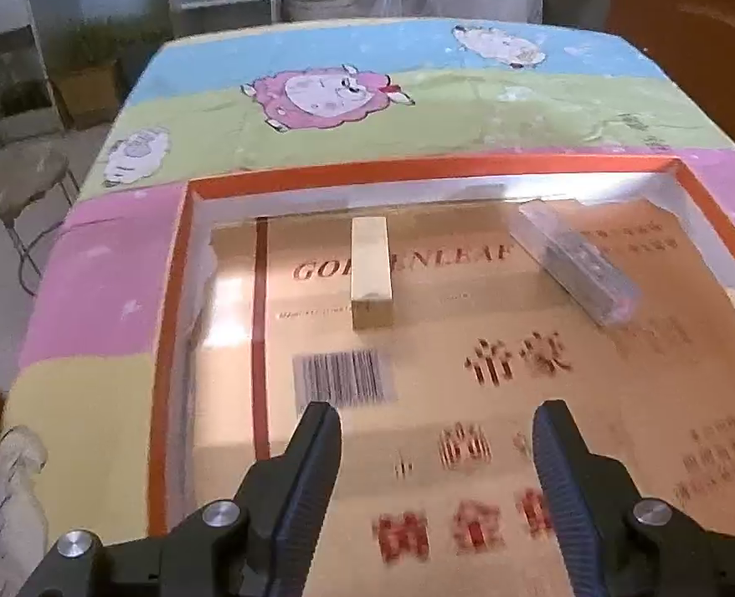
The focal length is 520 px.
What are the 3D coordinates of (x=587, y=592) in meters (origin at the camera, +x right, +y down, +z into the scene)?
(0.034, 0.048, 0.068)

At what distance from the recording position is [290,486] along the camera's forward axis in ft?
0.29

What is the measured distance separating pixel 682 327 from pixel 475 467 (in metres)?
0.13

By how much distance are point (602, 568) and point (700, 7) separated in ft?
2.95

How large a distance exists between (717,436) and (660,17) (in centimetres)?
85.6

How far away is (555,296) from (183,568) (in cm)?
21.6

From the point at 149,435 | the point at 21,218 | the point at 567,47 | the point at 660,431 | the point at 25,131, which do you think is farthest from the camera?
the point at 25,131

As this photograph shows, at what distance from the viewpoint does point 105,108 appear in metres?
1.55

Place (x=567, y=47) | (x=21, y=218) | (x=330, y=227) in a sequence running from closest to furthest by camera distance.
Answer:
(x=330, y=227) → (x=567, y=47) → (x=21, y=218)

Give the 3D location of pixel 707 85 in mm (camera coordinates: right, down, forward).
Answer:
(540, -347, 645)

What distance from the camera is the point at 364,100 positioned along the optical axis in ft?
1.24

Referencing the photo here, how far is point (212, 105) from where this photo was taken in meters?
0.38

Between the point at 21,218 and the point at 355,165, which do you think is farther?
the point at 21,218

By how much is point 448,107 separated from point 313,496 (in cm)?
33.7

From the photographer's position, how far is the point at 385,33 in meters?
0.47

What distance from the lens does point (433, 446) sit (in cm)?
19.6

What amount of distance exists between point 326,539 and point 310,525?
0.09 m

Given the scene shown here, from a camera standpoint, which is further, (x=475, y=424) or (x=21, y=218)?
(x=21, y=218)

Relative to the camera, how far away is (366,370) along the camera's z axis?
0.22 meters

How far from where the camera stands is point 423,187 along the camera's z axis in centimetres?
27.9

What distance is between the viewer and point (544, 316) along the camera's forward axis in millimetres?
234

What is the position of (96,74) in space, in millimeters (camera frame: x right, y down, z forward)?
(-947, -733, 1455)
